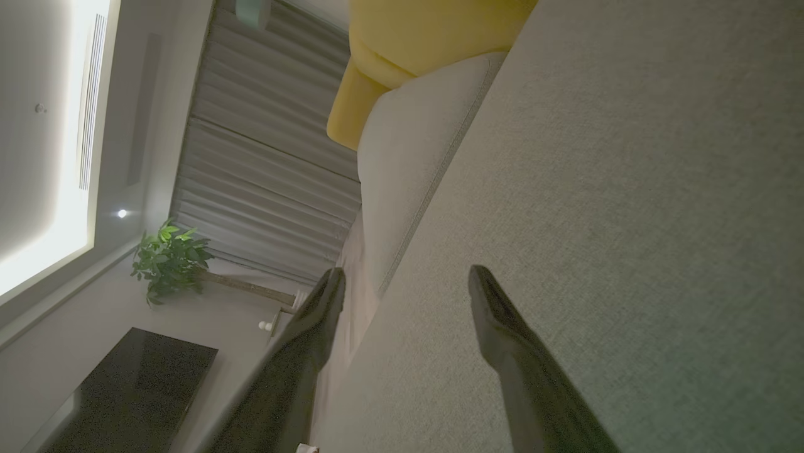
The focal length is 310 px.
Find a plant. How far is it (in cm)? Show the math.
Location: (167, 258)
Edge pixels: (157, 304), (183, 228)
Size in the image = √((183 - 157)² + (304 - 228)²) = 80 px
Actual size ≈ 84.2 cm
Depth = focal length · actual size / size in the image = 310 · 84.2 / 80 = 326.3 cm
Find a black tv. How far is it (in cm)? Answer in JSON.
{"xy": [125, 390], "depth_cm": 212.9}
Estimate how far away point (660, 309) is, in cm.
12.5
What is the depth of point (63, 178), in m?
2.542
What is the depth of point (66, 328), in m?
2.361
